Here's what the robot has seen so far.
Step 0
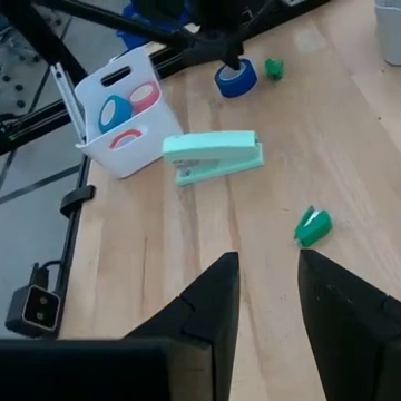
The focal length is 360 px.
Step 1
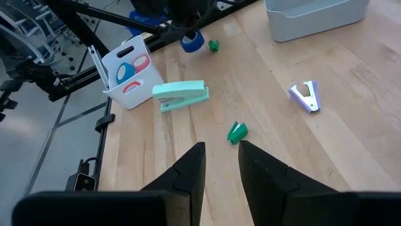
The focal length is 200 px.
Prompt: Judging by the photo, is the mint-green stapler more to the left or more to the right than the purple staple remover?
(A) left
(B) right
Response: A

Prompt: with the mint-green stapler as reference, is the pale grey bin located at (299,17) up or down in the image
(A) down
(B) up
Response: B

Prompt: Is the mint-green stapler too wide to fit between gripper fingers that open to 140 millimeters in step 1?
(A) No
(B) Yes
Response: A

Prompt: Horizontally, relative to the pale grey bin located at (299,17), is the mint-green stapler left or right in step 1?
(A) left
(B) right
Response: A

